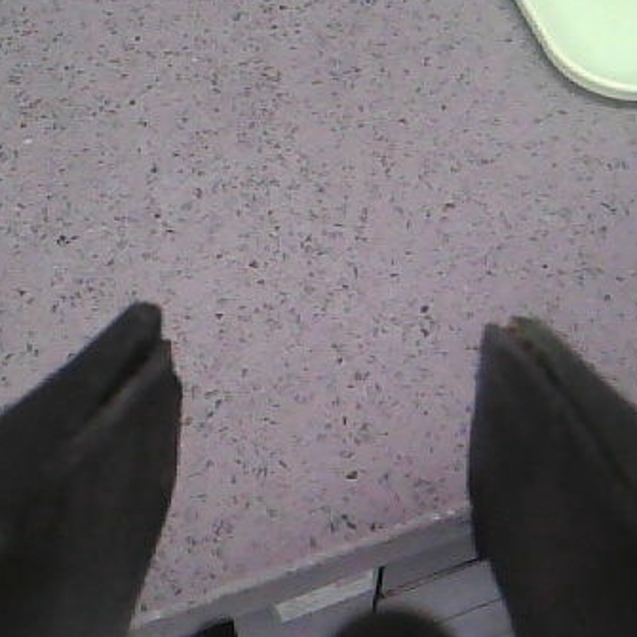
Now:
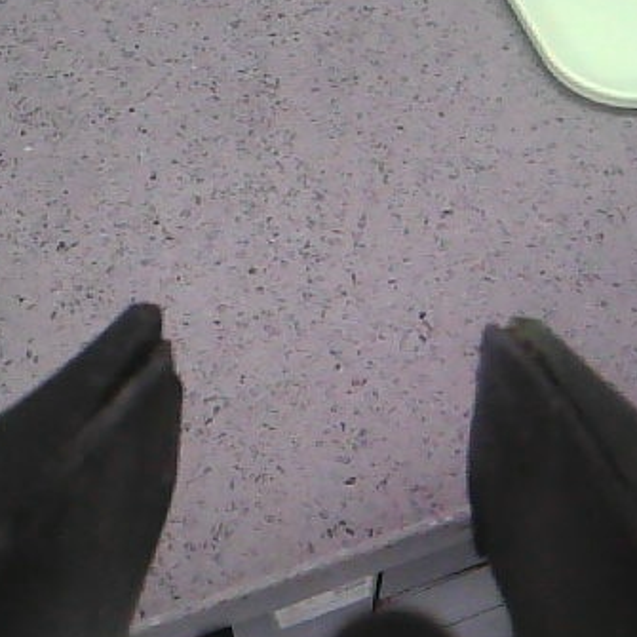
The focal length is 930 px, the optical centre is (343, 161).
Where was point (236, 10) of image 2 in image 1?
[237, 2]
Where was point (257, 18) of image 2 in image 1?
[259, 10]
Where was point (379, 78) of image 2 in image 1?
[381, 71]
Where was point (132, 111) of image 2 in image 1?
[132, 103]
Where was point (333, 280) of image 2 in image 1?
[335, 274]
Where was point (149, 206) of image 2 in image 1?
[150, 199]
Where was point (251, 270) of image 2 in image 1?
[253, 264]
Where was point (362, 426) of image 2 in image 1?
[364, 421]
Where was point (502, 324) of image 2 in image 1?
[504, 322]
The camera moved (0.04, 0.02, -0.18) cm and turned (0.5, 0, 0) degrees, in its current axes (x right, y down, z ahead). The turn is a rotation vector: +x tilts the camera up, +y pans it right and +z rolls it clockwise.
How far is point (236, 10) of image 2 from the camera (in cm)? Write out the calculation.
Same point in image 1: (237, 2)
Lens distortion: small
With the camera's turn undone = (237, 2) rotated by (-0.5, 0, 0) degrees = (237, 10)
Disparity in x = 237 - 236 = 1 px, too small to triangulate
Estimated depth ≈ 39.0 cm
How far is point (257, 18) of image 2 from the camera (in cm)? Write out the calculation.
Same point in image 1: (259, 10)
Lens distortion: small
With the camera's turn undone = (259, 10) rotated by (-0.5, 0, 0) degrees = (259, 18)
Disparity in x = 259 - 257 = 2 px, too small to triangulate
Estimated depth ≈ 38.7 cm
